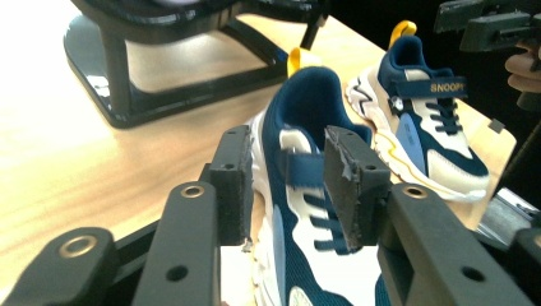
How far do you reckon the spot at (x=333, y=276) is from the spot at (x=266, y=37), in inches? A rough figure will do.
15
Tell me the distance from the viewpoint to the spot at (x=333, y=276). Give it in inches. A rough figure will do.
6
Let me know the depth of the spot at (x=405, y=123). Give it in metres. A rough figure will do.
0.31
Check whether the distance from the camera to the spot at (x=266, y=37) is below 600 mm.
yes
